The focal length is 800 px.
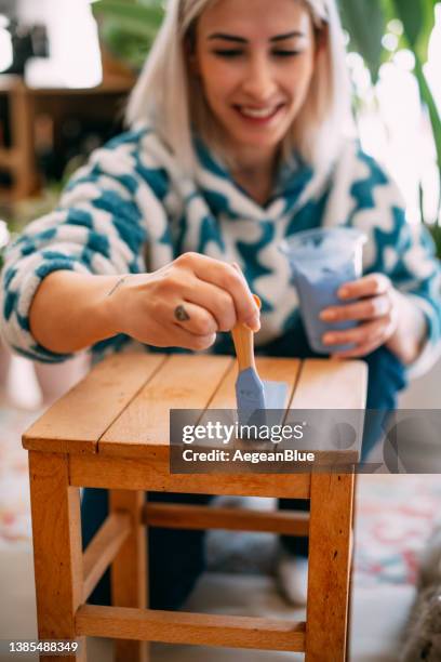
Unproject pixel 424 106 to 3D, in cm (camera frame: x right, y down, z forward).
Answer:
(49, -54, 194)

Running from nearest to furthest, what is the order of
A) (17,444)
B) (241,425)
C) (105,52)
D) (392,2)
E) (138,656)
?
(241,425) → (138,656) → (392,2) → (17,444) → (105,52)

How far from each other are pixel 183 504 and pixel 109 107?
1994mm

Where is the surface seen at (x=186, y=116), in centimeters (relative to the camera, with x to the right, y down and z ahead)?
(-6, -36, 134)

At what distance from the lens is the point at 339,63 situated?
136cm

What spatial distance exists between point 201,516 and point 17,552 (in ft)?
1.54

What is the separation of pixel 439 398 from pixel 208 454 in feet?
4.60

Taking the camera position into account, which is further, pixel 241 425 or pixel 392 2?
pixel 392 2

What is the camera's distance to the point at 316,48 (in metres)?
1.35

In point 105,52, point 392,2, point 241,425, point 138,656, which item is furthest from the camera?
point 105,52

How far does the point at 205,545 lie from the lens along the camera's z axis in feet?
5.39

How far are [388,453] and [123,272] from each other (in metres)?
0.45

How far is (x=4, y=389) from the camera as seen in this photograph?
247 cm

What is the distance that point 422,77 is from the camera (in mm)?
1768

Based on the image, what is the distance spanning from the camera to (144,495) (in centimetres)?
134

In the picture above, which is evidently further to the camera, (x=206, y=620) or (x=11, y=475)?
(x=11, y=475)

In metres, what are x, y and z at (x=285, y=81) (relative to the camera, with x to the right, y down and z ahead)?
(0.10, -0.39, 1.26)

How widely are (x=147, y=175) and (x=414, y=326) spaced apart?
1.66 ft

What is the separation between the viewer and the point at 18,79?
2918 millimetres

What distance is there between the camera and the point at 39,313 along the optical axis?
100 cm

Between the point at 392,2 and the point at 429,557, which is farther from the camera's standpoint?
the point at 392,2

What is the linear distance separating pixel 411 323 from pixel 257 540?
61 centimetres

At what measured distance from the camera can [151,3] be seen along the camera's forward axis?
6.69ft
